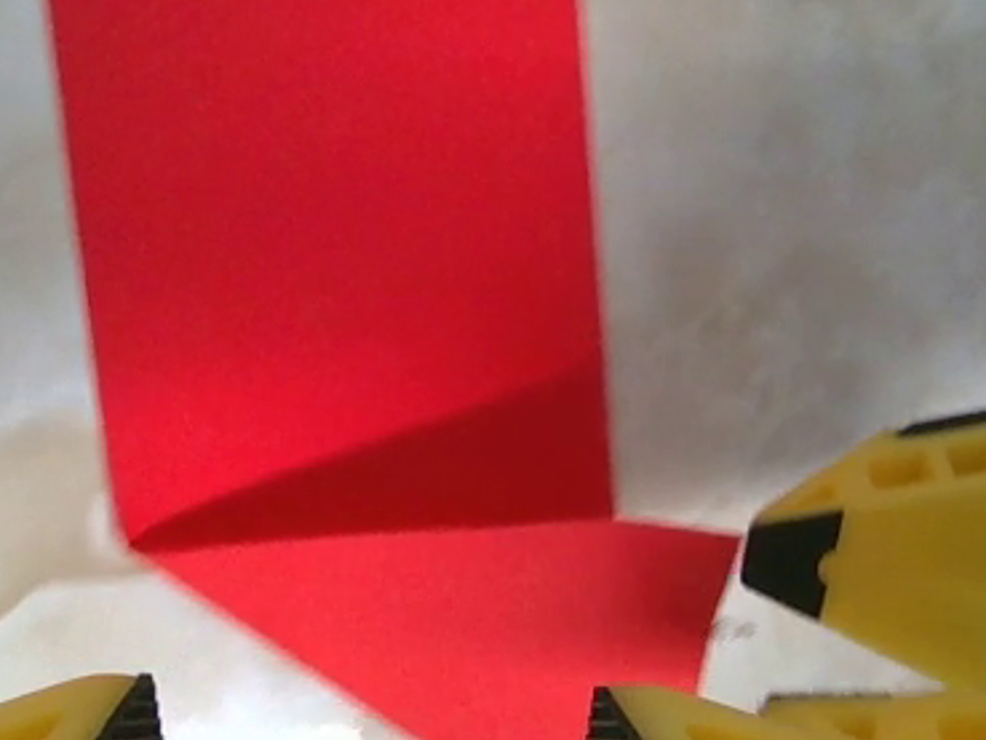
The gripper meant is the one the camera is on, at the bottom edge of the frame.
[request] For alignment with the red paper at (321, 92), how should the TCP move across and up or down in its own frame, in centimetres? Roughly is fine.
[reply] 1 cm left / 3 cm up.
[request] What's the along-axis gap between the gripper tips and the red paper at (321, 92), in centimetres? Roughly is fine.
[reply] About 10 cm.
